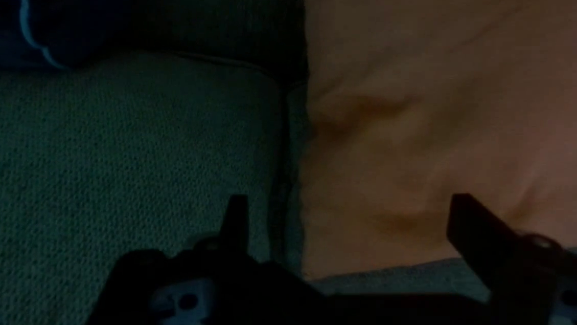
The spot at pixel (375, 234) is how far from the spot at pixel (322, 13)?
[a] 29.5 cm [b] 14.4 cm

b

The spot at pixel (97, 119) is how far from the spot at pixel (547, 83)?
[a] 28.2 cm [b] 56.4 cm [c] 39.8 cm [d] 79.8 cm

a

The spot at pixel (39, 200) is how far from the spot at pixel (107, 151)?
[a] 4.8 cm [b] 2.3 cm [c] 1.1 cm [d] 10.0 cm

a

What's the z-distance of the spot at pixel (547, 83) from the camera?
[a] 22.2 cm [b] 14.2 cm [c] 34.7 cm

a

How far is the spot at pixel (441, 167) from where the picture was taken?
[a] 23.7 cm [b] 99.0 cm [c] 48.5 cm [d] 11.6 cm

a

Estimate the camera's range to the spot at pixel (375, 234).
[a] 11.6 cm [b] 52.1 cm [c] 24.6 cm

c

